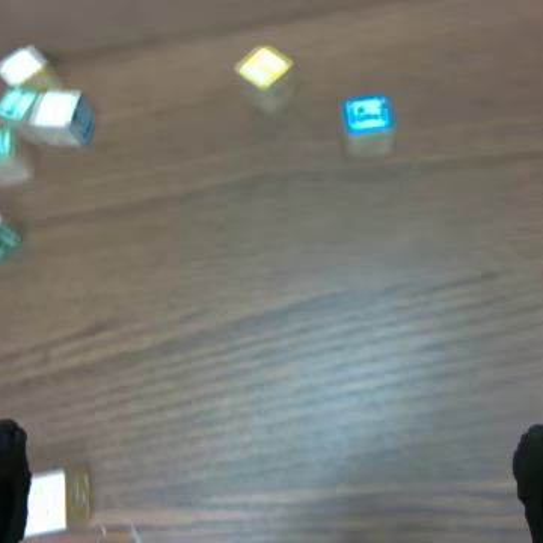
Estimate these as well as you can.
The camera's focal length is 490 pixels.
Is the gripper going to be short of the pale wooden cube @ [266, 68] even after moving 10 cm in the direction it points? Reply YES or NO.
YES
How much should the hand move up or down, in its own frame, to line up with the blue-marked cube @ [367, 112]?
up by 2.9 cm
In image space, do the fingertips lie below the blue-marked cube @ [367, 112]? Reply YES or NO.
YES
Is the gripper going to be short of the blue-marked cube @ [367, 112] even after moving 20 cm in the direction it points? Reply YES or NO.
YES
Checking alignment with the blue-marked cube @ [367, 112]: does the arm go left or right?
right
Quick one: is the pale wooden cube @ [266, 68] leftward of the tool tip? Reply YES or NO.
YES
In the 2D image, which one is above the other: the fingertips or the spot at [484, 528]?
the fingertips
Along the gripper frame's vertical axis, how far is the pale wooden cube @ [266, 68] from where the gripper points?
up by 5.6 cm
